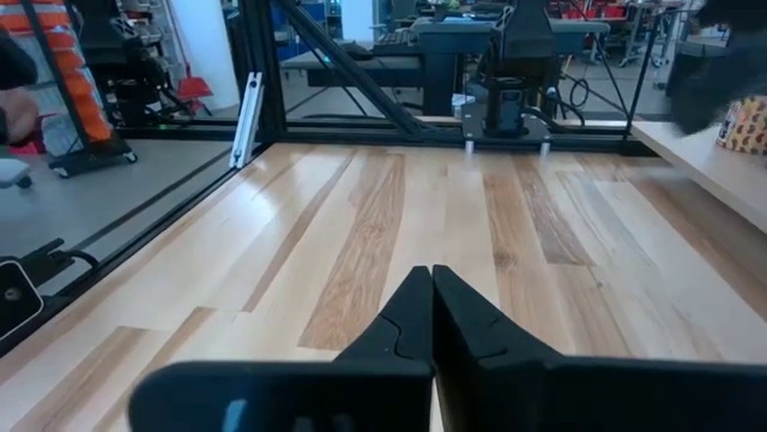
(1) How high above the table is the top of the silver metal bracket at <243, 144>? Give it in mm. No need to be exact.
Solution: ~105mm
